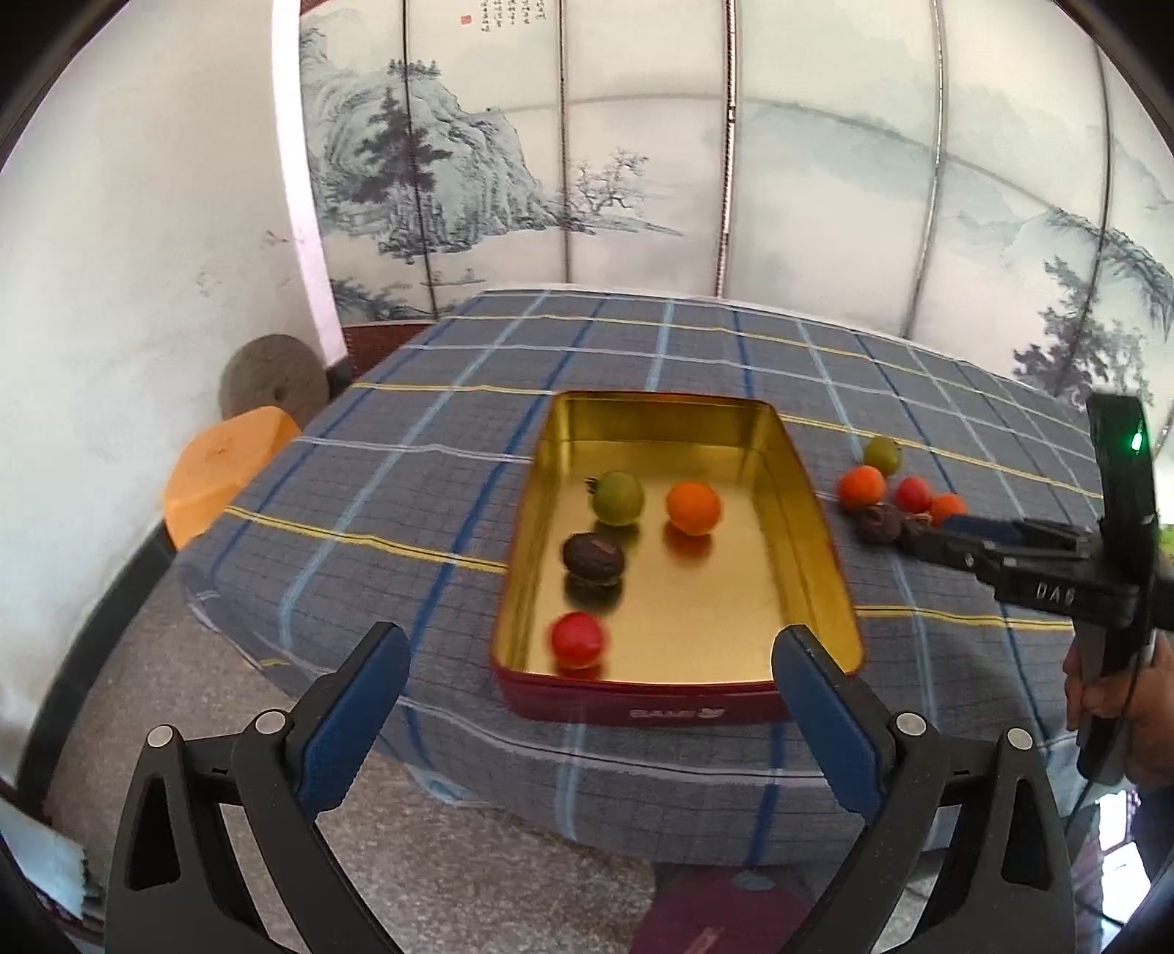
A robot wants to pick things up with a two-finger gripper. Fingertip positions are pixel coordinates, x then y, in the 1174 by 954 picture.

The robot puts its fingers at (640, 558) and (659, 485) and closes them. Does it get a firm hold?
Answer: No

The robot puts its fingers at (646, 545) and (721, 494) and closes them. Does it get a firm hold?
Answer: Yes

